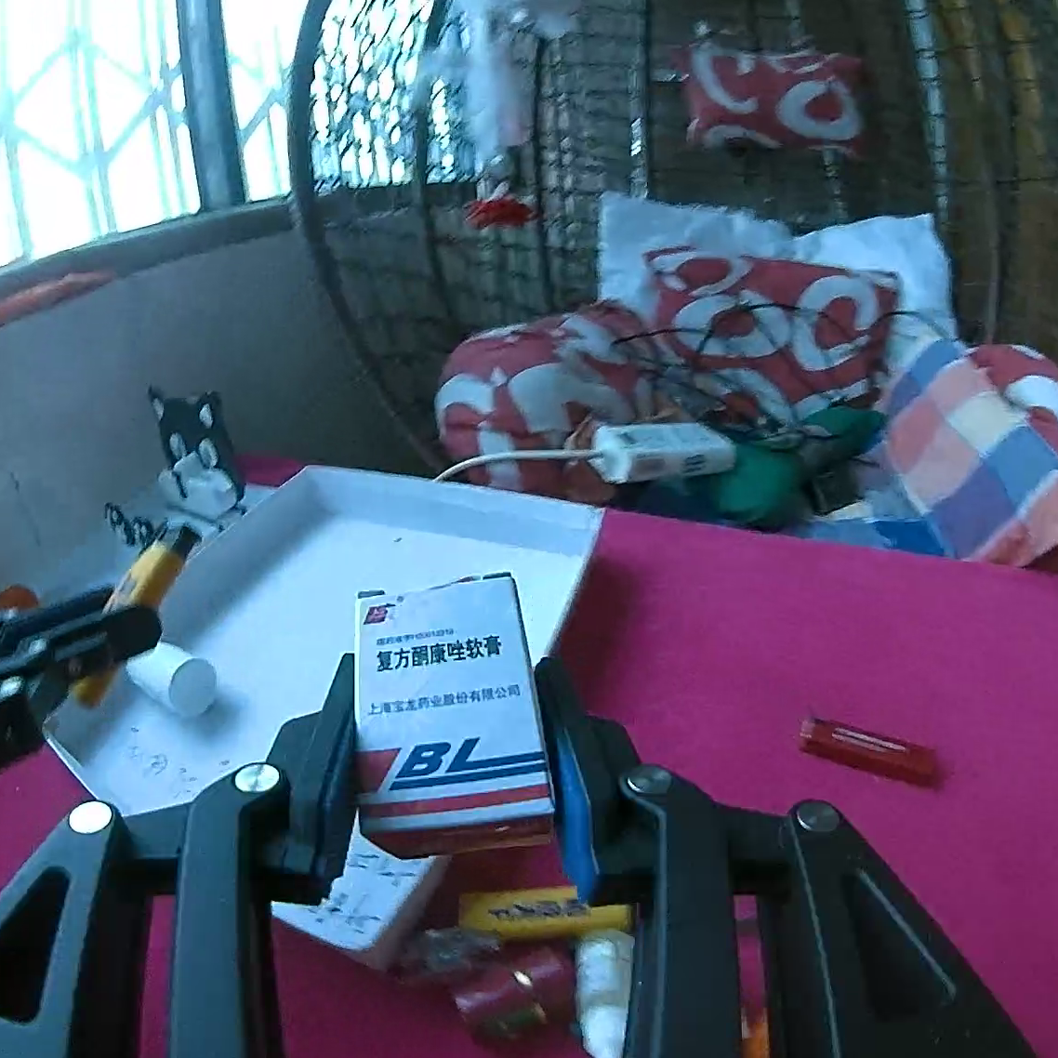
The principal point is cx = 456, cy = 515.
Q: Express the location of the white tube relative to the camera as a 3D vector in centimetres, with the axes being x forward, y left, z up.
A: [13.4, -5.0, -15.6]
